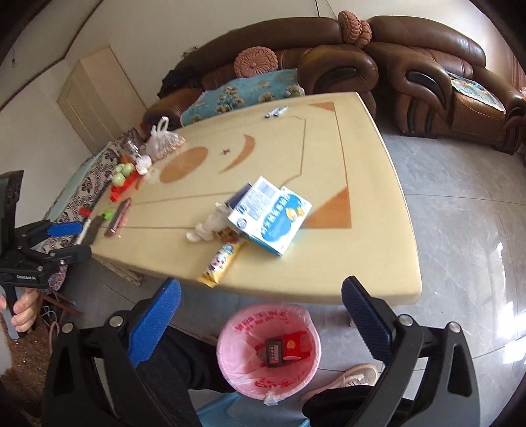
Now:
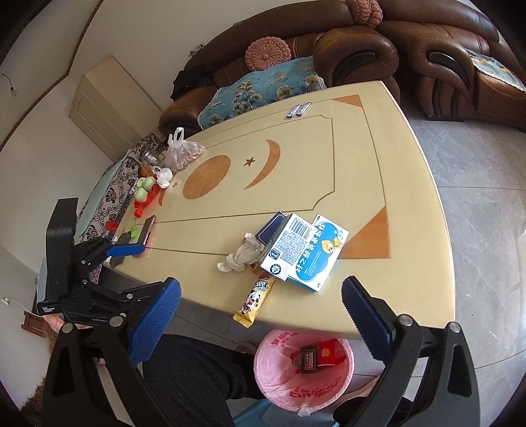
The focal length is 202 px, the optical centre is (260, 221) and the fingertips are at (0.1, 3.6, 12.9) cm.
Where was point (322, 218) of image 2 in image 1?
[288, 190]
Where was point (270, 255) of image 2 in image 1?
[237, 210]
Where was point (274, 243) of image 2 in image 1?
[242, 199]
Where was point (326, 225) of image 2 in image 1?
[291, 196]
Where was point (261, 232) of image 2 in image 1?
[231, 201]
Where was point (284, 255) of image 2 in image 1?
[251, 211]
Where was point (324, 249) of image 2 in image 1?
[288, 216]
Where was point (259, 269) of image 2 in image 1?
[227, 236]
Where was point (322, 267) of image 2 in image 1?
[286, 231]
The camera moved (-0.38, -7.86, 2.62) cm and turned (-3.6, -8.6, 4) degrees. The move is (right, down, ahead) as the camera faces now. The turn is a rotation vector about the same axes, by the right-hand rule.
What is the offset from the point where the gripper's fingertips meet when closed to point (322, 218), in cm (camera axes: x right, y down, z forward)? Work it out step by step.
Same point in image 1: (288, 190)
Lens distortion: small
With the camera's turn undone = (288, 190) rotated by (3.6, 8.6, -4) degrees = (318, 173)
Disparity in y = 173 - 218 = -45 px
Pixels from centre = 173 - 221 = -48 px
Depth = (focal length · move down - pixels from centre · move ahead) / disparity = (202 · (-7.86) - (-48) · 2.62) / (-45) = (-1587.72 - (-125.76)) / (-45) = -1461.96 / (-45) = 32.5 cm
Right of the camera ≈ 10.3 cm
Down from the camera ≈ -0.6 cm
Offset = (right, down, depth) - fingertips = (10.3, -0.6, 32.5) - (0.1, 3.6, 12.9) = (10.2, -4.2, 19.6) cm
Would the fingertips close on that exact spot? no
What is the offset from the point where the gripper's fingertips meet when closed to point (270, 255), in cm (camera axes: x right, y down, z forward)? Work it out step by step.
Same point in image 1: (237, 210)
Lens distortion: small
With the camera's turn undone = (237, 210) rotated by (3.6, 8.6, -4) degrees = (266, 198)
Disparity in y = 198 - 255 = -57 px
Pixels from centre = 198 - 221 = -23 px
Depth = (focal length · move down - pixels from centre · move ahead) / disparity = (202 · (-7.86) - (-23) · 2.62) / (-57) = (-1587.72 - (-60.26)) / (-57) = -1527.46 / (-57) = 26.8 cm
Right of the camera = (x - centre x) · depth / focal length = (270 - 260) · 26.8 / 202 = 1.3 cm
Down from the camera = (y - centre y) · depth / focal length = (255 - 221) · 26.8 / 202 = 4.5 cm
Offset = (right, down, depth) - fingertips = (1.3, 4.5, 26.8) - (0.1, 3.6, 12.9) = (1.2, 0.9, 13.9) cm
Would the fingertips close on that exact spot? no
